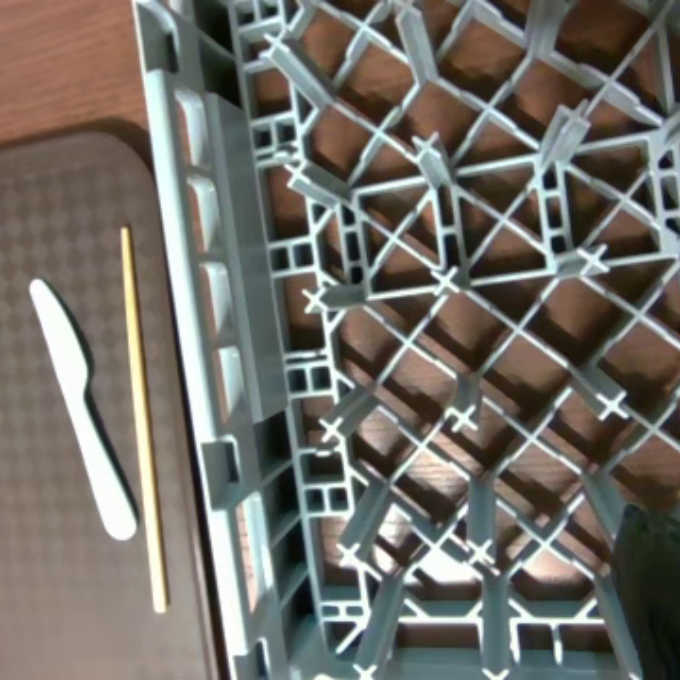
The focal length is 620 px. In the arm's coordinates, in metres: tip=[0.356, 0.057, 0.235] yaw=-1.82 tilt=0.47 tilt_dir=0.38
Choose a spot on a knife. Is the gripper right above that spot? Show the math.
Knife: pixel (116, 510)
Where the gripper would land: (435, 380)
Error right in the image ≈ -0.195 m
Error up in the image ≈ -0.091 m
Image right, in the arm's axes = (cos(yaw), sin(yaw)) = (cos(-1.82), sin(-1.82)) = (-0.247, -0.969)
Image up, in the arm's axes = (-sin(yaw), cos(yaw)) = (0.969, -0.247)
Move = error right × image right + error up × image up = -0.195 × (-0.247, -0.969) + (-0.091) × (0.969, -0.247) = (-0.040, 0.211) m
New position = tip + move = (0.356, 0.057) + (-0.040, 0.211) = (0.316, 0.268) m
Distance to move = √((-0.040)² + 0.211²) = 0.215 m
Lined up (within 0.02 m)? 0.215 ≥ 0.02, so no
